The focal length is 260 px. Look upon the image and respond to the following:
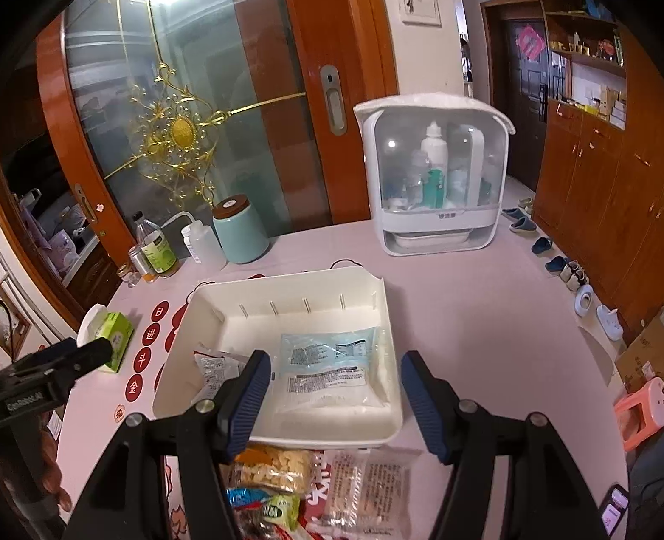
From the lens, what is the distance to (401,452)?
249 mm

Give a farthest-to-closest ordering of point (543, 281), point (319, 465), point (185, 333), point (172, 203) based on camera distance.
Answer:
point (172, 203) > point (543, 281) > point (185, 333) > point (319, 465)

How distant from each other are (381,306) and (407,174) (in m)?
0.227

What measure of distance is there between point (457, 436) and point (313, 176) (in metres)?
0.609

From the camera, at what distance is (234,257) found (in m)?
0.569

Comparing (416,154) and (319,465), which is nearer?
(319,465)

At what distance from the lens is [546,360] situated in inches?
11.10

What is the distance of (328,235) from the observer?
0.609m

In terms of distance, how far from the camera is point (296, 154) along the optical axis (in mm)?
559

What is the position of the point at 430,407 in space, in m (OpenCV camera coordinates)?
(0.034, 0.047, 0.076)

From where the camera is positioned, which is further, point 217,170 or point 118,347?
point 217,170

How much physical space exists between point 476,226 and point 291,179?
0.427 metres

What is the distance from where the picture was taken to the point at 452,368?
1.049ft

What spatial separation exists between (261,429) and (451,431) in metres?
0.303

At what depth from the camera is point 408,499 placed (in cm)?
20.2

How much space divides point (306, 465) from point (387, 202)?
0.411 metres

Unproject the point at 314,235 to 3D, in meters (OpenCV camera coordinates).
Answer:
(-0.042, -0.082, 0.617)

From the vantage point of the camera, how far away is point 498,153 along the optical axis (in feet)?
1.124

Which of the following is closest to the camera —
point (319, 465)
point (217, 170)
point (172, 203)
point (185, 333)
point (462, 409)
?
point (462, 409)

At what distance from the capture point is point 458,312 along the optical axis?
389 millimetres

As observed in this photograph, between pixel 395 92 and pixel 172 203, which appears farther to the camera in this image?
pixel 172 203

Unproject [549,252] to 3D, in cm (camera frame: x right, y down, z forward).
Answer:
(156.8, -15.8, 139.2)

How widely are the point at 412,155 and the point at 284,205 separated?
0.364m
